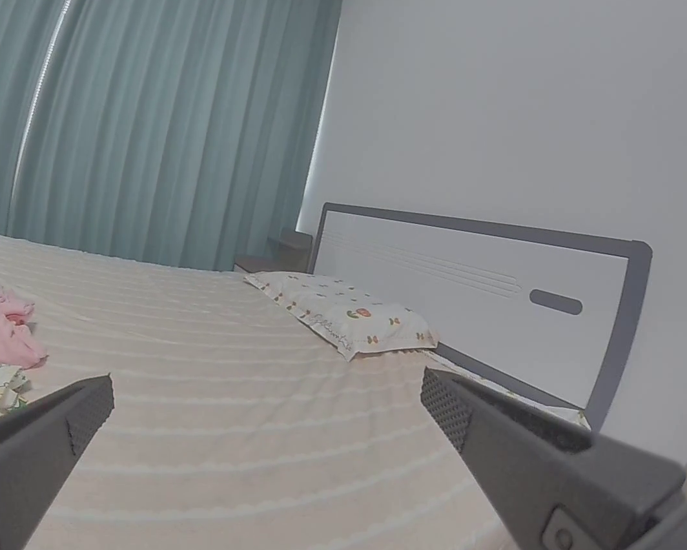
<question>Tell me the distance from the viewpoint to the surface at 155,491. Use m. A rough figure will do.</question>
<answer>0.3</answer>
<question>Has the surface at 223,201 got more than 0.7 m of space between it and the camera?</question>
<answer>yes</answer>
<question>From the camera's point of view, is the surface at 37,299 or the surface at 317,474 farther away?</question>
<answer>surface at 37,299</answer>
